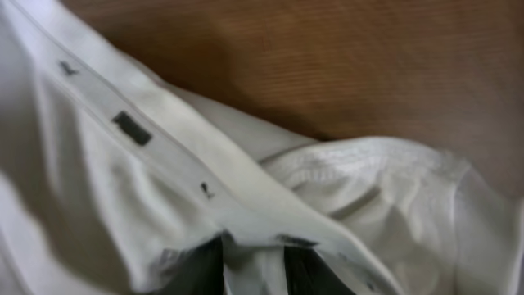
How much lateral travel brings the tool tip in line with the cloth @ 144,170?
Taken left-right from the claw, the cloth @ 144,170 is located 4.8 centimeters to the left.
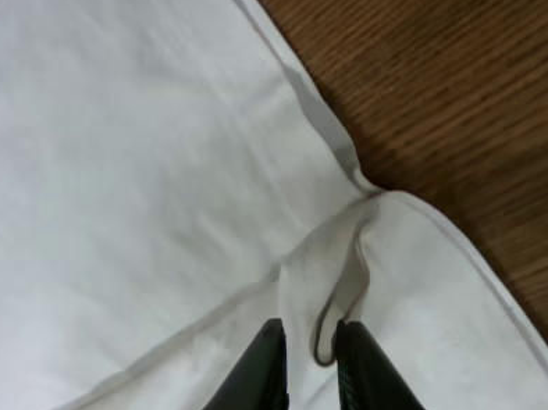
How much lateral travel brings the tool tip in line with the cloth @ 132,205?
Taken left-right from the claw, the cloth @ 132,205 is located 7.7 centimeters to the left.
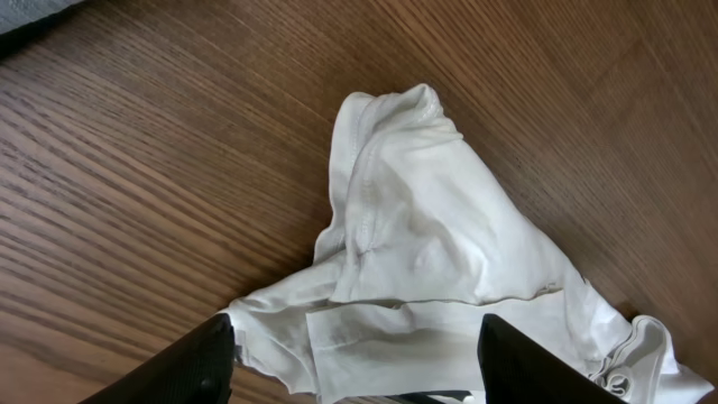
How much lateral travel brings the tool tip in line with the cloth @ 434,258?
Taken left-right from the claw, the cloth @ 434,258 is located 4.3 centimeters to the right.
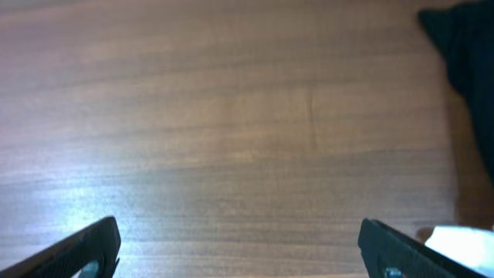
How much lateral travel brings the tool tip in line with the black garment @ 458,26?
Taken left-right from the claw, the black garment @ 458,26 is located 28.7 centimeters to the right.
